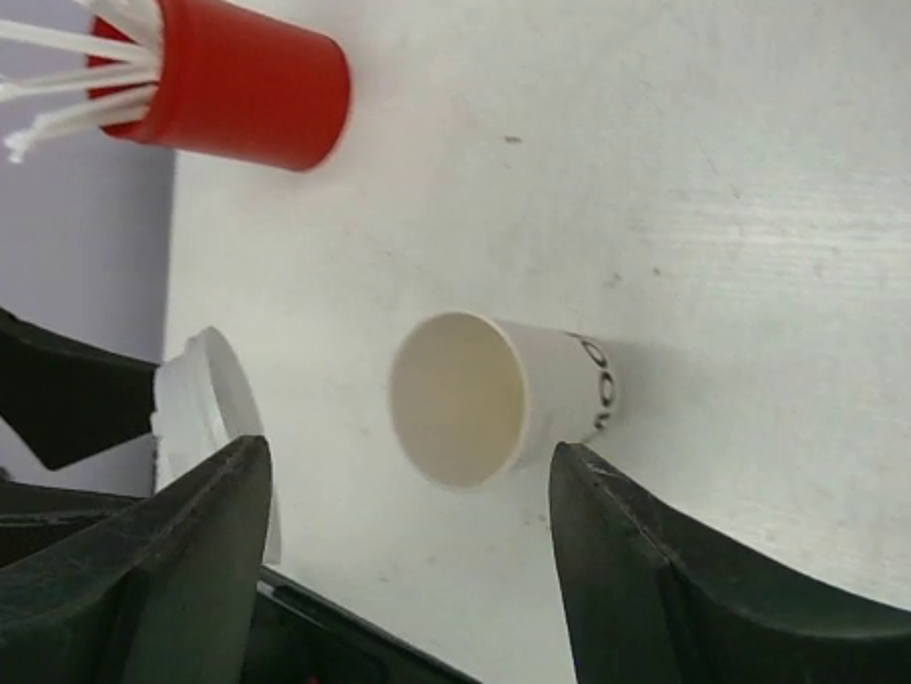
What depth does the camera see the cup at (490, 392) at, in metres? 0.402 m
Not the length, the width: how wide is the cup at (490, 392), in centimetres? 7.7 cm
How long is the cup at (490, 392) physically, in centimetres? 11.7 cm
